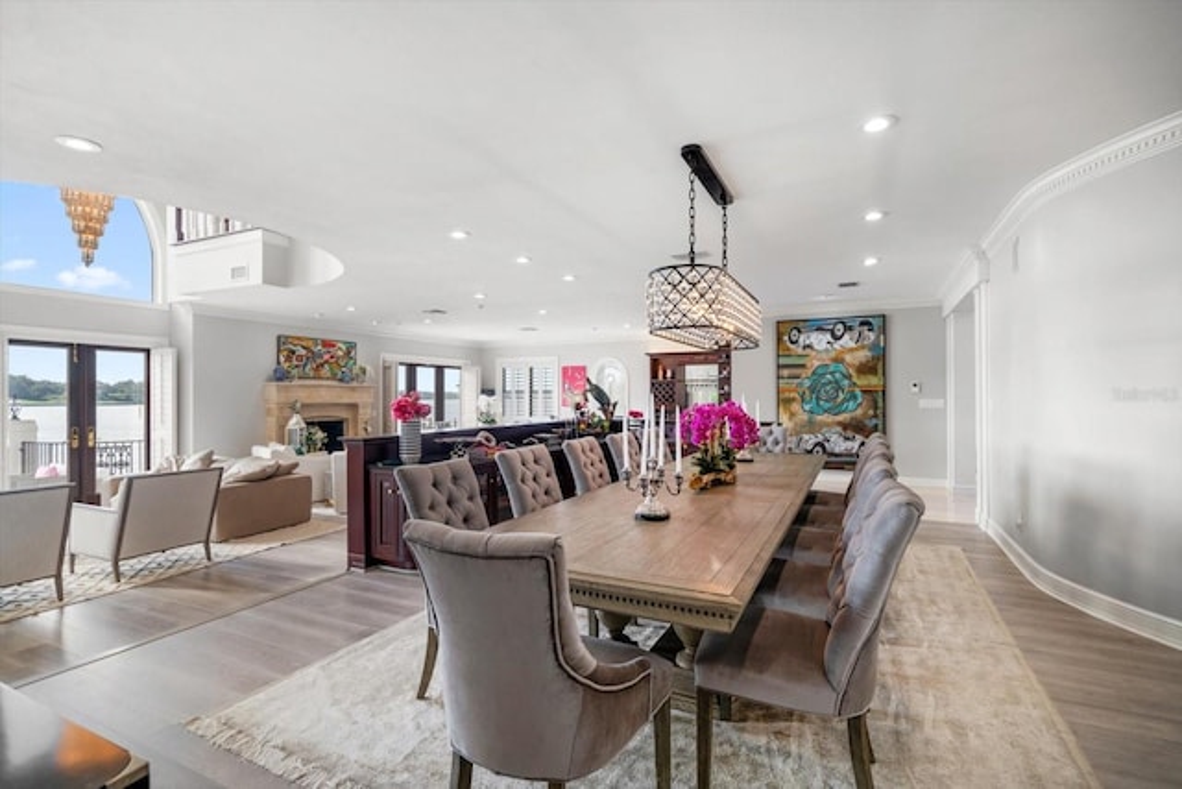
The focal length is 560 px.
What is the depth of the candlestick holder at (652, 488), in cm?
246.9
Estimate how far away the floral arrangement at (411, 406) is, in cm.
436.3
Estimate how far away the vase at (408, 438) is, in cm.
447.7
